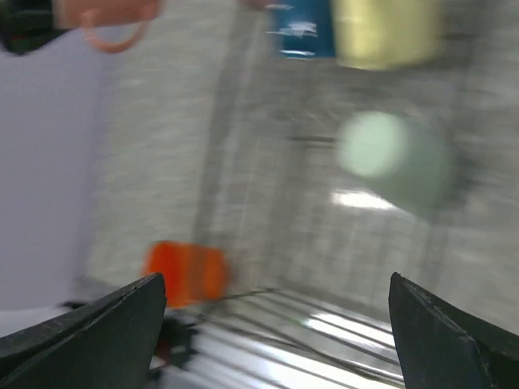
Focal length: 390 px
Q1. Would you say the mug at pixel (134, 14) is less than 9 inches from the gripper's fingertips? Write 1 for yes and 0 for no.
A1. 0

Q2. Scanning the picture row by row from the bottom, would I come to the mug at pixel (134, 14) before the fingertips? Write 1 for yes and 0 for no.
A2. 0

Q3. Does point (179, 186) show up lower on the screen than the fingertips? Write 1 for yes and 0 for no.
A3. 0

